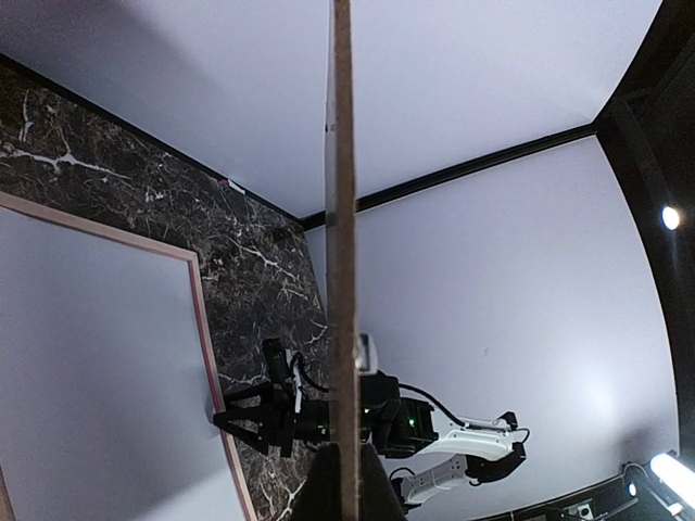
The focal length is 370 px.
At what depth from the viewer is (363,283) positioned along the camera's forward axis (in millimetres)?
1068

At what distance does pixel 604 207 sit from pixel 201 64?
1.052 m

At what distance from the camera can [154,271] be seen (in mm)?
443

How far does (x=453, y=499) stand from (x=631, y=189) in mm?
2452

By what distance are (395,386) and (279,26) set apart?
1.551 ft

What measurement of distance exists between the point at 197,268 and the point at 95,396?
0.247 meters

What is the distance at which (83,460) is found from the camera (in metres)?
0.252

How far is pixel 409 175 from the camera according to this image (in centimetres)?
100.4

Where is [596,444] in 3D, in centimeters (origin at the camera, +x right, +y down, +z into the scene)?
(72.5, 51.2, 78.2)

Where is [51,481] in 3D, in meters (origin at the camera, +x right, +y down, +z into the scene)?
(-0.244, 0.187, 0.212)

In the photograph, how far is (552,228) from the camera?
92.1 centimetres

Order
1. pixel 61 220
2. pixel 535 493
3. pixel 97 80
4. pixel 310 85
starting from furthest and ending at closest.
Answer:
pixel 535 493
pixel 310 85
pixel 97 80
pixel 61 220

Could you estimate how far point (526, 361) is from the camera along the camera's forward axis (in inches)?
35.17

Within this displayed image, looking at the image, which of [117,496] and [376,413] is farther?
[376,413]

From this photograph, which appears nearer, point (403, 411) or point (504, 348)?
point (403, 411)

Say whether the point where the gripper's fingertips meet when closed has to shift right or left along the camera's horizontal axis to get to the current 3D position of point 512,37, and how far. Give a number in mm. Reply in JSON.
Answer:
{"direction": "right", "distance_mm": 291}

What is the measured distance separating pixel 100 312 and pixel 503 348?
3.040 ft

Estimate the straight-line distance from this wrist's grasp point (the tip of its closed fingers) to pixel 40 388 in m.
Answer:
0.309

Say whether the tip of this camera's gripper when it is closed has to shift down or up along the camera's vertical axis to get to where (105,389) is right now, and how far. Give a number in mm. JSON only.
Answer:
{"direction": "down", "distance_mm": 75}

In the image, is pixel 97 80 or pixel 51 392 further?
pixel 97 80

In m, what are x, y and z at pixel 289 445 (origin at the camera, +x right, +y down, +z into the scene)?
(-0.060, 0.228, 0.421)

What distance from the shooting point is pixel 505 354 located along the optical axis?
0.916 m

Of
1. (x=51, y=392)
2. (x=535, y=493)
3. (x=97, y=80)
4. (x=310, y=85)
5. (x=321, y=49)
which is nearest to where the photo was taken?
(x=51, y=392)

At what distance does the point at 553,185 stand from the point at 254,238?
2.723 ft

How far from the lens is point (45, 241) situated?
0.290 meters

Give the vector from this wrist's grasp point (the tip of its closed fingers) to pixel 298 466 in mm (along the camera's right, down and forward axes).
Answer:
(-75, 316, 512)

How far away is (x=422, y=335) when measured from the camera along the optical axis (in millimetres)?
992
